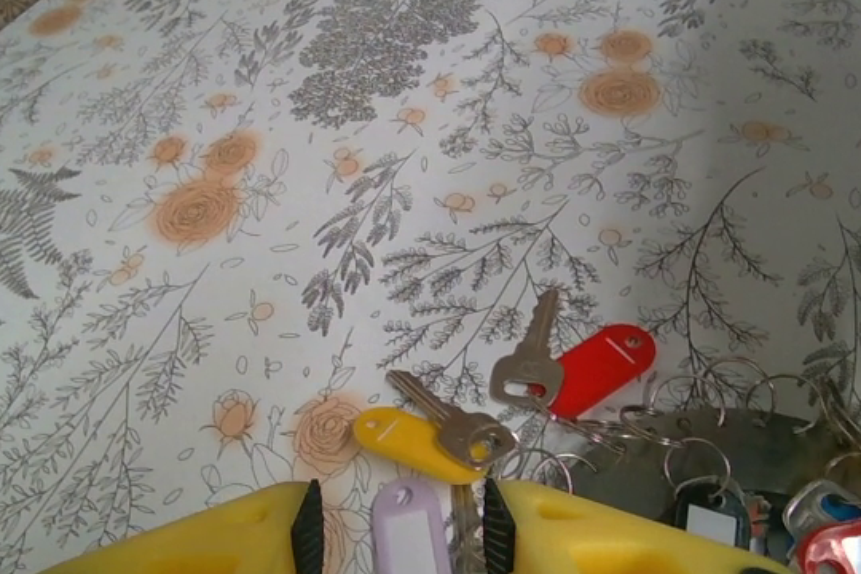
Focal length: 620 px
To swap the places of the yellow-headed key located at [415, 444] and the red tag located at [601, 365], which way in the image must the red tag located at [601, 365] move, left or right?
Left.
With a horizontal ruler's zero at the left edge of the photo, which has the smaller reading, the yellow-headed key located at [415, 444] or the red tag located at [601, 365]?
The yellow-headed key.
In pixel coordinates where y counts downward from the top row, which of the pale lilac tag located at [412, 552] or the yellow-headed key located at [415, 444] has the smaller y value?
The yellow-headed key.
